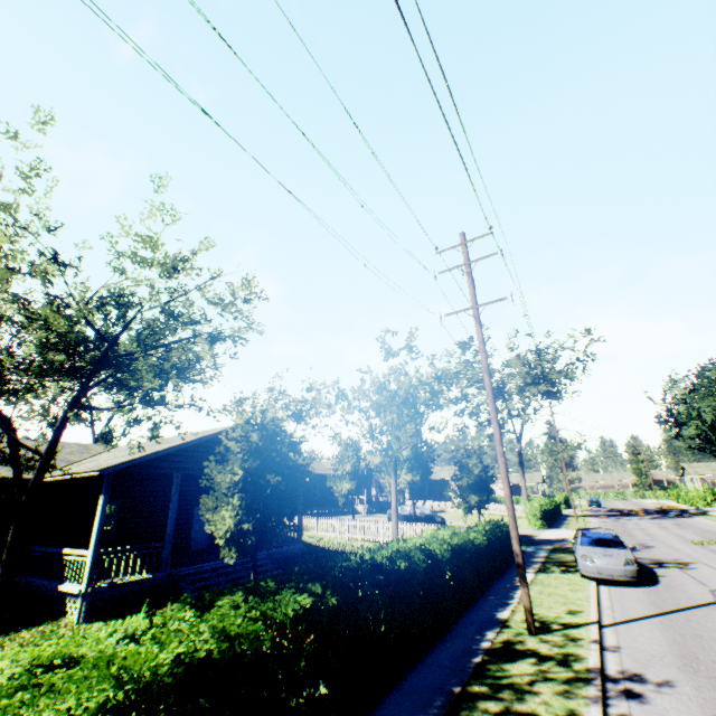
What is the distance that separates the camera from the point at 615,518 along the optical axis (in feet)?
126

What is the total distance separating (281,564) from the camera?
58.5 ft

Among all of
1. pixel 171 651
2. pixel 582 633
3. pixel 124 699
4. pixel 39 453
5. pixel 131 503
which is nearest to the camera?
pixel 124 699

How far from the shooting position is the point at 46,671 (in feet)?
11.8

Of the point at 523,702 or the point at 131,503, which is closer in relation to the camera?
the point at 523,702

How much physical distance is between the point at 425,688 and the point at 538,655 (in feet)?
9.27

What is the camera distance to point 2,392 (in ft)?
24.2

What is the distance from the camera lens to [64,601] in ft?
37.4

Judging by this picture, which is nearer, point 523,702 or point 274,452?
point 523,702

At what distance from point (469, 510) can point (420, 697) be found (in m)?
18.1

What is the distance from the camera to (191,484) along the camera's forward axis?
19766 millimetres

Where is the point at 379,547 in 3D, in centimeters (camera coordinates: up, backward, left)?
(-507, -958, -58)

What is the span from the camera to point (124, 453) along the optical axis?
49.8 feet

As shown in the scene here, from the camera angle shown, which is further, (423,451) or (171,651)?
(423,451)

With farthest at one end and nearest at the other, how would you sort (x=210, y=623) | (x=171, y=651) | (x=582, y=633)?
(x=582, y=633), (x=210, y=623), (x=171, y=651)

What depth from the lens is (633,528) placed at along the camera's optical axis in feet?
95.4

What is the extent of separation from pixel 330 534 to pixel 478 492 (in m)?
10.8

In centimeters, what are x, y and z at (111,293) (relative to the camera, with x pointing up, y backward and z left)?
(117, -654, 450)

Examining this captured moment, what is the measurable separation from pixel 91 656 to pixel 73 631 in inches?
350

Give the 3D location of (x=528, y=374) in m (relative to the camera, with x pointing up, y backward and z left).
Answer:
(-1.87, -41.22, -19.64)

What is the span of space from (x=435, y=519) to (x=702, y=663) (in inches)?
902

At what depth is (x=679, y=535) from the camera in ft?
79.7

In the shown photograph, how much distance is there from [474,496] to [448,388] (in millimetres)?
9266
